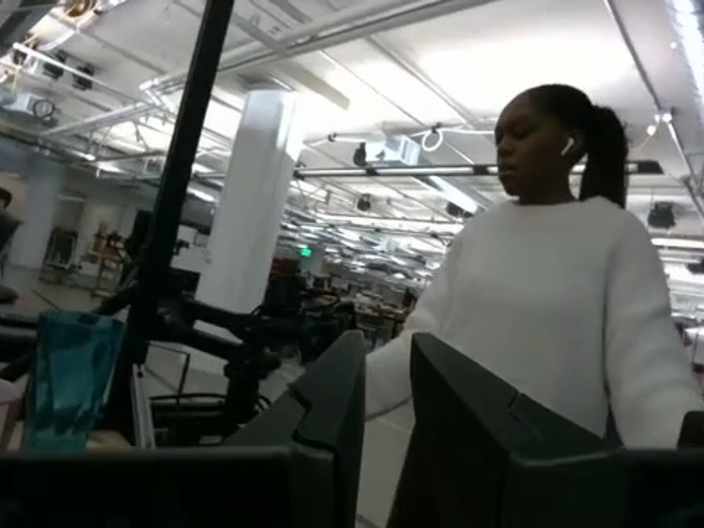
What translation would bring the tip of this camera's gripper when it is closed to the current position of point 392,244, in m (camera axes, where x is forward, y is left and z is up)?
(5.441, -0.457, 0.250)

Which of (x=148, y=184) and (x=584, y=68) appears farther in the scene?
(x=148, y=184)

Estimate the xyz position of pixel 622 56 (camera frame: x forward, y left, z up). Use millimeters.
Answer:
(3274, -1859, 1427)

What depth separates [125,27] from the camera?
4.16 m

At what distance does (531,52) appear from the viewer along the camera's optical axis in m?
3.46

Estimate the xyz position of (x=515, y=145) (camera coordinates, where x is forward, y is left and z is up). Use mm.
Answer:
(880, -301, 218)

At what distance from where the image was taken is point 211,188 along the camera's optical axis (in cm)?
513.5

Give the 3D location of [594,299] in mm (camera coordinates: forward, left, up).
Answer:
(760, -387, -57)

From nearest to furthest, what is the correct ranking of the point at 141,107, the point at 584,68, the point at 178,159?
the point at 178,159, the point at 584,68, the point at 141,107

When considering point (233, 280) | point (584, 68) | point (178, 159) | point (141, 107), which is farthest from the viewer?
point (141, 107)

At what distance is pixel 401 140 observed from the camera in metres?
5.12

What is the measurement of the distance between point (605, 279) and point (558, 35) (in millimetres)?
3102

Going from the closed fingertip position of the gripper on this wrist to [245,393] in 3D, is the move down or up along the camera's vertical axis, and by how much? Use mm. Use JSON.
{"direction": "down", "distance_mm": 235}

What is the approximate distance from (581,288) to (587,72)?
3406 mm

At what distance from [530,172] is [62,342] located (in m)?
0.78

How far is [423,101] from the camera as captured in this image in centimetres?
447.1

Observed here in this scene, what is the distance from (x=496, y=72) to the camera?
3.80 m

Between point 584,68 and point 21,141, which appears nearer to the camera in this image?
point 584,68

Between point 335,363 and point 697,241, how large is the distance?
6.16 metres

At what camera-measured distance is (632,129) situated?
4.08 m

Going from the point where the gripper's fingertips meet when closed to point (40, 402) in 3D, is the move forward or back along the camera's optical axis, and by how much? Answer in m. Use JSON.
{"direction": "forward", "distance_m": 0.395}

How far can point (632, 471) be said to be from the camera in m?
0.04

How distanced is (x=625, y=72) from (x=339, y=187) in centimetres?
309.9

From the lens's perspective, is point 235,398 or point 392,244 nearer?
point 235,398

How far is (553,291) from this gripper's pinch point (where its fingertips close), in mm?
747

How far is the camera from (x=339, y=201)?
18.425 feet

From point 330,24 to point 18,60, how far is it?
12.442ft
